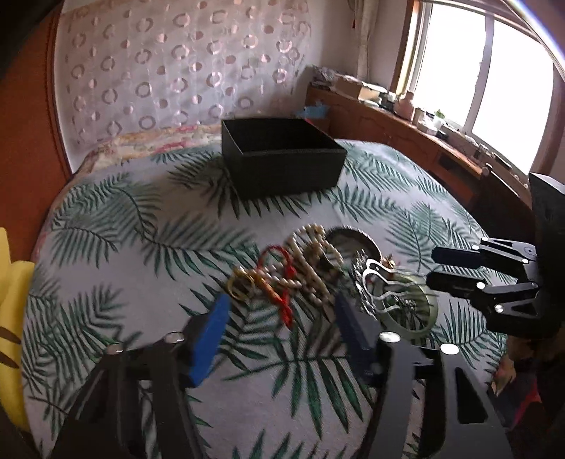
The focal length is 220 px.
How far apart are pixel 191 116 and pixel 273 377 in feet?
6.915

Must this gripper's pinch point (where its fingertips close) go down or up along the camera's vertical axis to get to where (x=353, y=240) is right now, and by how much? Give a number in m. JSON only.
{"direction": "up", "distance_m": 0.034}

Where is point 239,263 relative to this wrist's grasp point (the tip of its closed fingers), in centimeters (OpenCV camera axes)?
(-3.5, -1.5, 4.4)

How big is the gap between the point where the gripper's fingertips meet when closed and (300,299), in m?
0.035

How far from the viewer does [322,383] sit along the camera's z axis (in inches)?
4.61

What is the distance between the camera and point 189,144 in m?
0.981

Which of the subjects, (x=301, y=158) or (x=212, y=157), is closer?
(x=301, y=158)

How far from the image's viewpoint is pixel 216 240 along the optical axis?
0.188 meters

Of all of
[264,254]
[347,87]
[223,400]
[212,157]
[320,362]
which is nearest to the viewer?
[223,400]

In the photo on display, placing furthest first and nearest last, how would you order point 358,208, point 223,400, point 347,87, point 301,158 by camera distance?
point 347,87 > point 358,208 > point 301,158 > point 223,400

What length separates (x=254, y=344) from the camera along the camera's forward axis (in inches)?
5.19

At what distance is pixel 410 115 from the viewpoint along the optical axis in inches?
48.77

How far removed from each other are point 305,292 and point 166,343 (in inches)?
4.57

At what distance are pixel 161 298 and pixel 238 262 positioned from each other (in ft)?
0.228

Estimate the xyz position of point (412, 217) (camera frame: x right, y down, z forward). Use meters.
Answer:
(0.179, -0.030, 0.259)

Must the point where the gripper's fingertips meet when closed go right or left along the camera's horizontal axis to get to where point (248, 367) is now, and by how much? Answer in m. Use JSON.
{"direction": "left", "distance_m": 0.022}

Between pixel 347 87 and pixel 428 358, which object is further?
pixel 347 87

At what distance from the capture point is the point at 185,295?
14.8cm

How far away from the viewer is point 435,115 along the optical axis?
1122 mm

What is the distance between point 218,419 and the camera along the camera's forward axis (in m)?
0.093

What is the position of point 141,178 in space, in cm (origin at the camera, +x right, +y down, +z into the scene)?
(-19.1, -8.3, 24.2)

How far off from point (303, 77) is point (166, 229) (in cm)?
228.4

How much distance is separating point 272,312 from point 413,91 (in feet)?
7.380

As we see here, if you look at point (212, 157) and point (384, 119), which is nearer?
point (212, 157)

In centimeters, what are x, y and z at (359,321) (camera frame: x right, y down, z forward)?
(3.4, 3.6, 8.6)

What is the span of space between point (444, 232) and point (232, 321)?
300 mm

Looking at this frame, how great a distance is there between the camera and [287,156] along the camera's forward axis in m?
0.207
